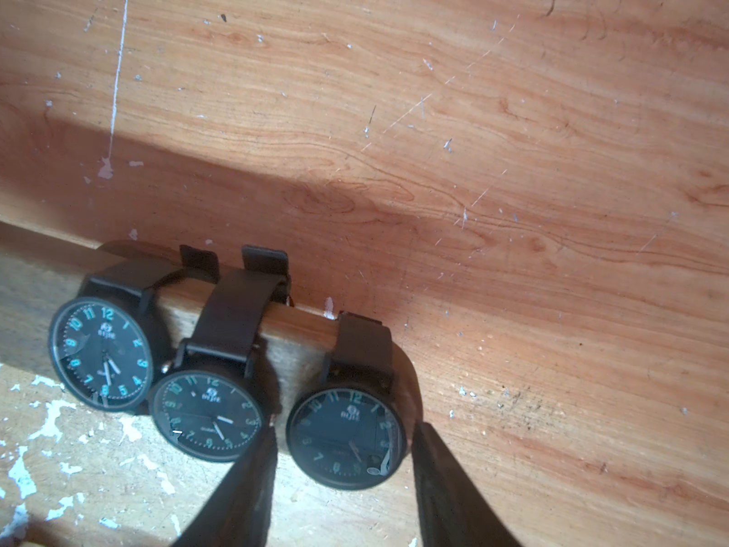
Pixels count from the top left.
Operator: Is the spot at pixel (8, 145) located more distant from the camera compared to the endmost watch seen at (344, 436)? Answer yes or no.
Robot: yes
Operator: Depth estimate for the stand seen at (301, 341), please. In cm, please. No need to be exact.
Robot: approximately 11 centimetres
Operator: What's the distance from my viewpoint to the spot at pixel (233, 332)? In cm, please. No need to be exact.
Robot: approximately 10 centimetres
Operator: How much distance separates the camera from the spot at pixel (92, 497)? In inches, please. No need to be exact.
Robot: approximately 8 inches
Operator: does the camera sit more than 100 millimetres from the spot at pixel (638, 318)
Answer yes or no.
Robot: yes
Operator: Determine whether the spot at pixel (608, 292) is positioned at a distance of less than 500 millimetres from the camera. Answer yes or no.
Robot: yes
